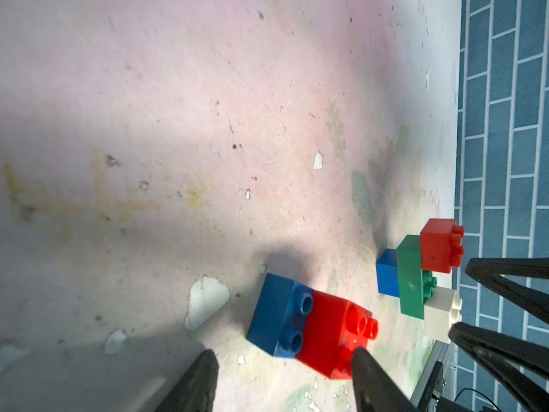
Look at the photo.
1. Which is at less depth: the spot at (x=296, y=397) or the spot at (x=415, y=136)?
spot at (x=296, y=397)
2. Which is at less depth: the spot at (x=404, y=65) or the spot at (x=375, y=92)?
spot at (x=375, y=92)
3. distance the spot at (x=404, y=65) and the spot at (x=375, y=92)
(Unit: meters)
0.081
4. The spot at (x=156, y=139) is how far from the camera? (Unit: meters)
0.079
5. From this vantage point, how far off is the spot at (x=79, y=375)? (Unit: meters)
0.065
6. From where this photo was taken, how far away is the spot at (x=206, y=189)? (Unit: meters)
0.091
